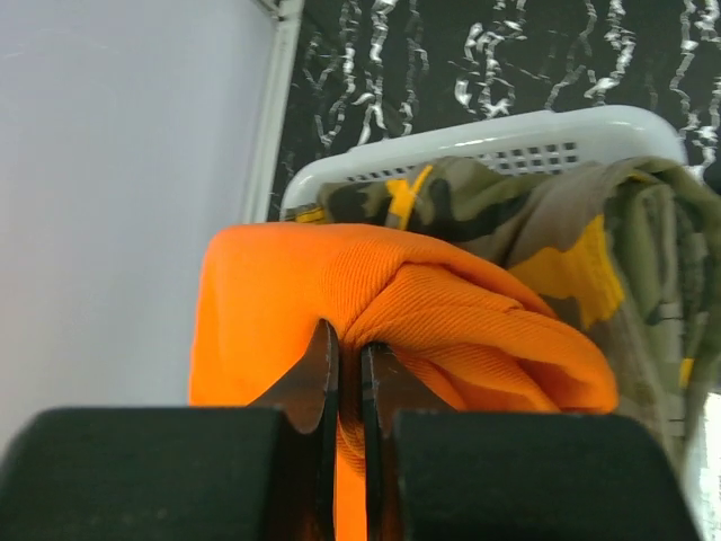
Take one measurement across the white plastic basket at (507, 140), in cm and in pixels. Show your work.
Real size ~ 25.0 cm
Edge pixels: (292, 181), (673, 129)
Size in the image = sqrt((673 - 292)**2 + (181 - 129)**2) = 385 px
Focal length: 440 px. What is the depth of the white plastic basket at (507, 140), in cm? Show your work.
Distance = focal length * real size / size in the image = 440 * 25.0 / 385 = 28.6 cm
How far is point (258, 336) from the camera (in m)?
0.163
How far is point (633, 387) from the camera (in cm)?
19.2
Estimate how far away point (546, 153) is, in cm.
27.6
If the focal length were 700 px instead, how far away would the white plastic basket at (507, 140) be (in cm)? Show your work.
Distance = focal length * real size / size in the image = 700 * 25.0 / 385 = 45.5 cm
